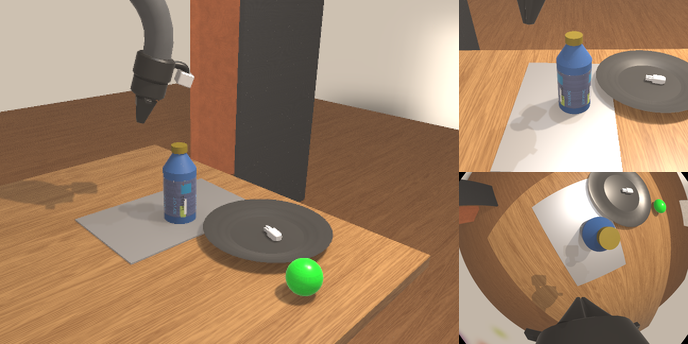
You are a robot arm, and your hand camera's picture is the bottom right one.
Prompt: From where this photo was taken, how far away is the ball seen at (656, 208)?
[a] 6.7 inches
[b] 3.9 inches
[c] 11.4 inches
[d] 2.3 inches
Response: a

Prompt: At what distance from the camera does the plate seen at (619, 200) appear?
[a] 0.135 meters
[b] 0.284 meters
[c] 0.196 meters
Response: c

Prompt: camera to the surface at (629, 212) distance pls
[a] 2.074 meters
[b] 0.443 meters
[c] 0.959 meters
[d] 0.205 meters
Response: d

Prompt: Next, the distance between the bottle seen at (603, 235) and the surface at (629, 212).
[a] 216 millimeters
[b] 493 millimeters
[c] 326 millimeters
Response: a

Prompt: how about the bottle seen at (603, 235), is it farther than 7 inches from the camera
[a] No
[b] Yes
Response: a

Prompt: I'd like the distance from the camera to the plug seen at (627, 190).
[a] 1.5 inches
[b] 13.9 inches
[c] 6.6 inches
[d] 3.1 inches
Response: c

